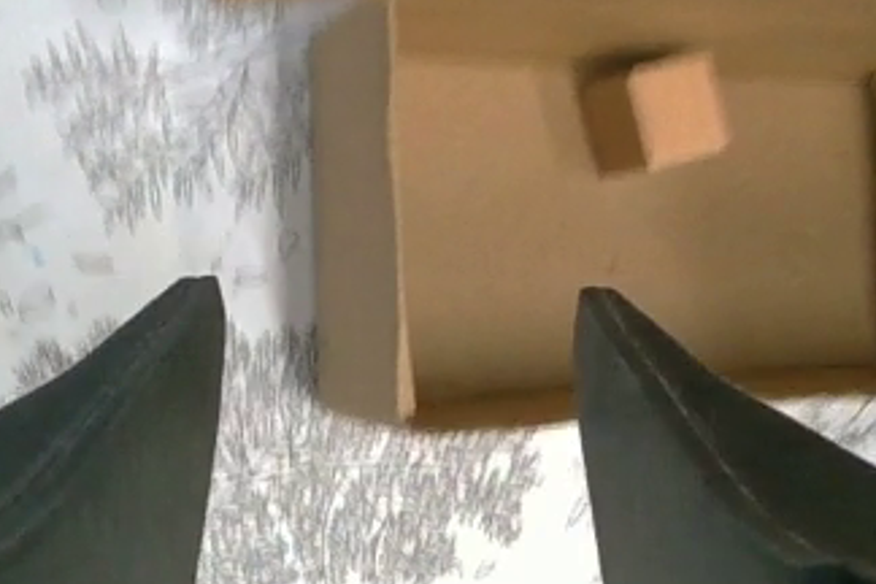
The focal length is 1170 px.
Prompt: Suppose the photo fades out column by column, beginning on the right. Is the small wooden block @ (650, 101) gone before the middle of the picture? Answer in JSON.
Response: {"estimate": "yes"}

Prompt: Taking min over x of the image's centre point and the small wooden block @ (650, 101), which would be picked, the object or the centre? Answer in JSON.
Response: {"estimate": "the centre"}

